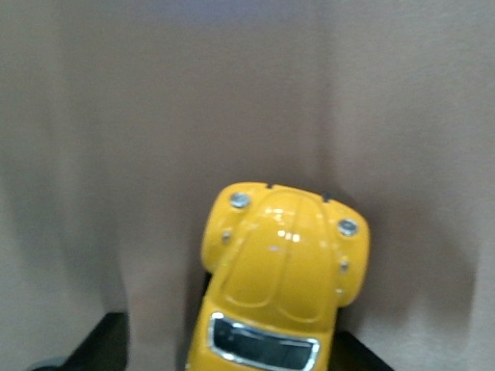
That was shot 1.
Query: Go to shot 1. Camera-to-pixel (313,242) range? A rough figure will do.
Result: approximately 11cm
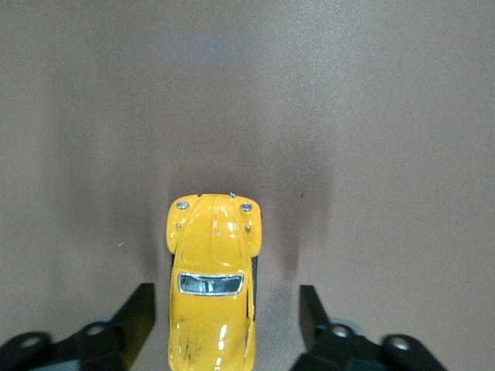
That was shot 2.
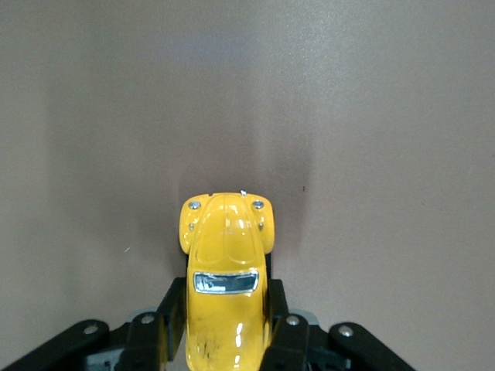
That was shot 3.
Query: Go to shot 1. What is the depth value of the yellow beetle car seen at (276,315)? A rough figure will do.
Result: approximately 11cm
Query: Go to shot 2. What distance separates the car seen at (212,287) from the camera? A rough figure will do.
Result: approximately 13cm
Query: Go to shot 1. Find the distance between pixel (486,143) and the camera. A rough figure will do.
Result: approximately 11cm
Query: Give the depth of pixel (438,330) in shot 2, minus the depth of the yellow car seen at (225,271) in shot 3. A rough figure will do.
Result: 4cm
